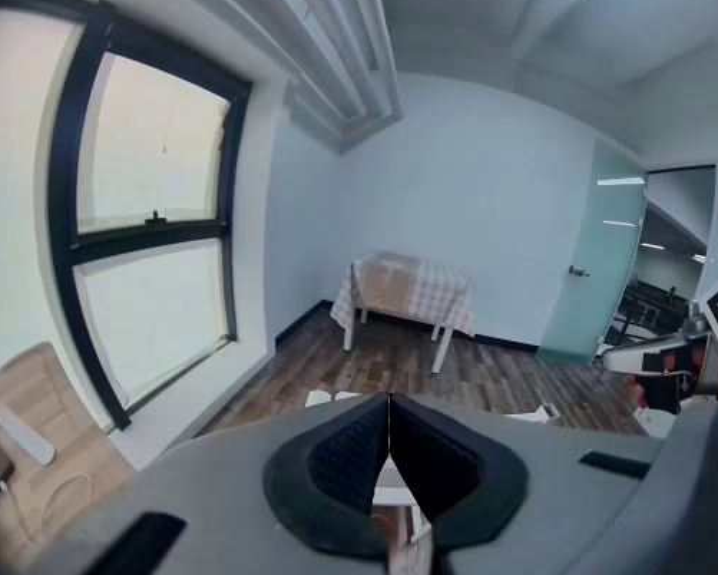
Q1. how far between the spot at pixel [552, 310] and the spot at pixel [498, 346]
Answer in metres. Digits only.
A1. 0.69

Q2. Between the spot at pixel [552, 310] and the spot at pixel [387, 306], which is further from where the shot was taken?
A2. spot at pixel [552, 310]

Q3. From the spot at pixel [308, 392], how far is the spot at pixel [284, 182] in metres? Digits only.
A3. 1.28

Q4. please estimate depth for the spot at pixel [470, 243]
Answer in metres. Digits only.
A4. 1.77

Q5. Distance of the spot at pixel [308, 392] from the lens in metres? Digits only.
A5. 1.25

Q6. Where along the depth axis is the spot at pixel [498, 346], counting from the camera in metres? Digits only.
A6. 1.96

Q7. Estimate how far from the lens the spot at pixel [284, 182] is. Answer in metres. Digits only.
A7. 1.25

